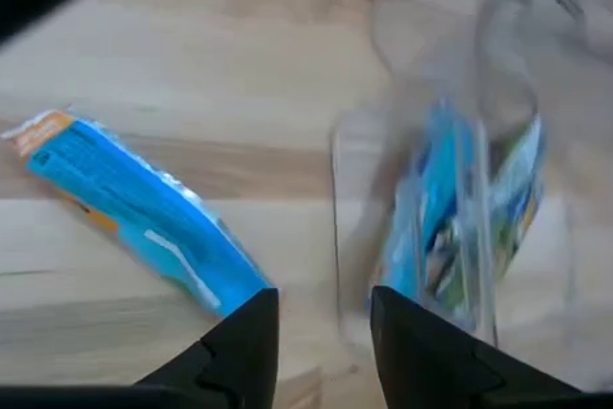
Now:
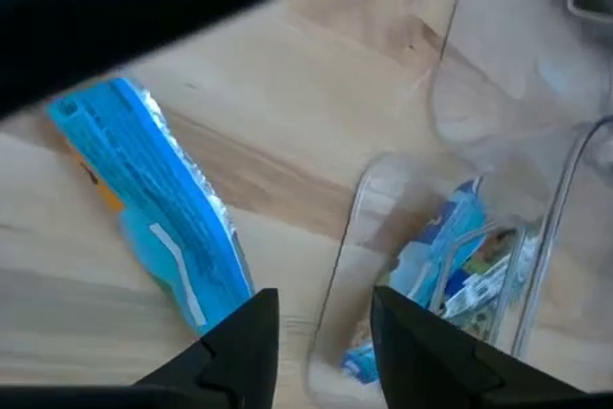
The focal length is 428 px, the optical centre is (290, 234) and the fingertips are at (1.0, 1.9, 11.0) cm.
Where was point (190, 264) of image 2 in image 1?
[188, 255]
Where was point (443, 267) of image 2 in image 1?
[443, 193]
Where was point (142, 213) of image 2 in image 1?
[133, 225]
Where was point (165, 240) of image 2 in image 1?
[161, 242]
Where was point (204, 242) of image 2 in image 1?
[193, 233]
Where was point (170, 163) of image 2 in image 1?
[141, 176]
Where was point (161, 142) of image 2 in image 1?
[127, 161]
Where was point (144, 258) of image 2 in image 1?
[152, 264]
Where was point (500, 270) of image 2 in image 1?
[505, 179]
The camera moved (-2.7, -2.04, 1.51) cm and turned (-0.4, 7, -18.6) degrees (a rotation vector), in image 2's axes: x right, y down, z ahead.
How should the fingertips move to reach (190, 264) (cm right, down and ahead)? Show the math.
Same point in image 1: (188, 255)
Lens distortion: small
Without the rotation = (188, 255) rotated by (0.4, -7, 18.6) degrees = (131, 209)
Shift in x = 131 − 190 = -59 px
Pixels from centre = 131 − 290 = -159 px
Depth = (focal length × move right − pixels from centre × move ahead) / shift = (428 × (-2.7) − (-159) × 1.51) / (-59) = (-1155.6 − (-240.09)) / (-59) = -915.51 / (-59) = 15.5 cm
Right of the camera = (x − centre x) × depth / focal length = (190 − 290) × 15.5 / 428 = -3.6 cm
Down from the camera = (y − centre y) × depth / focal length = (264 − 234) × 15.5 / 428 = 1.1 cm
From the fingertips = (right, down, depth) − fingertips = (-3.6, 1.1, 15.5) − (1.0, 1.9, 11.0) = (-4.6, -0.8, 4.5) cm
Between the fingers? no
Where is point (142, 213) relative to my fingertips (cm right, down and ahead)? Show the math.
Same point in image 1: (133, 225)
Lens distortion: small
Without the rotation = (133, 225) rotated by (0.4, -7, 18.6) degrees = (84, 160)
Shift in x = 84 − 142 = -58 px
Pixels from centre = 84 − 290 = -206 px
Depth = (focal length × move right − pixels from centre × move ahead) / shift = (428 × (-2.7) − (-206) × 1.51) / (-58) = (-1155.6 − (-311.06)) / (-58) = -844.54 / (-58) = 14.6 cm
Right of the camera = (x − centre x) × depth / focal length = (142 − 290) × 14.6 / 428 = -5.0 cm
Down from the camera = (y − centre y) × depth / focal length = (213 − 234) × 14.6 / 428 = -0.7 cm
From the fingertips = (right, down, depth) − fingertips = (-5.0, -0.7, 14.6) − (1.0, 1.9, 11.0) = (-6.0, -2.6, 3.6) cm
Between the fingers? no
